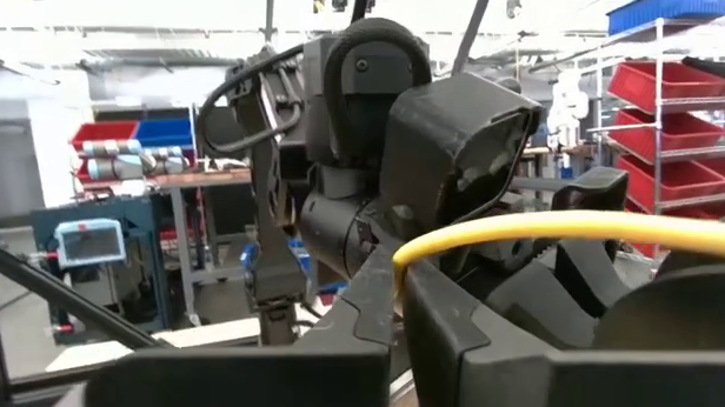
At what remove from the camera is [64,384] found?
0.520 metres

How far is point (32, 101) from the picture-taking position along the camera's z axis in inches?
167.13

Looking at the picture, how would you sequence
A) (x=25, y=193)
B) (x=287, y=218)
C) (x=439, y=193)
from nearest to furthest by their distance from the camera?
(x=439, y=193), (x=287, y=218), (x=25, y=193)

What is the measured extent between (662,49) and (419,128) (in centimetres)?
309.5

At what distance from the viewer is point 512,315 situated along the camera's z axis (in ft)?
0.378

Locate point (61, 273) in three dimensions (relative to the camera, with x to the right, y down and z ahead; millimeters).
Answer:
(-1681, 392, 2112)

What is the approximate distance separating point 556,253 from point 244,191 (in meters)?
3.259

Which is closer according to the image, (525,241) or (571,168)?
(525,241)

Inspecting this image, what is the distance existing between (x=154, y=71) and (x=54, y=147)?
1417 mm

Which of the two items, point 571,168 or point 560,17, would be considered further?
point 560,17

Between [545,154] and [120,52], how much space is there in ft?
15.802

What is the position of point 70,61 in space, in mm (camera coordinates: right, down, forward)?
(-3305, -1602, 4269)

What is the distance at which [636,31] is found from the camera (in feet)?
8.044

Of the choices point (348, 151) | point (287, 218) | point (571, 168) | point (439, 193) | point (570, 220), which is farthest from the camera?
point (571, 168)

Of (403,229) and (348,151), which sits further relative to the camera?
(348,151)

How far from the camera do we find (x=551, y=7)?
440.6 cm

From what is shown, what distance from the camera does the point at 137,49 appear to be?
4376mm

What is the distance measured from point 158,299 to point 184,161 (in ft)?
3.692

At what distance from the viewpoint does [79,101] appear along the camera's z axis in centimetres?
436.8

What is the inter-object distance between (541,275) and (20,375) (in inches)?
28.05

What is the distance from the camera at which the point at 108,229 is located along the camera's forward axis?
6.587ft

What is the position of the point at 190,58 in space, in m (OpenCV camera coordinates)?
(-2.126, -1.791, 4.675)

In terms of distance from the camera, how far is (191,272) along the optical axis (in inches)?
91.77
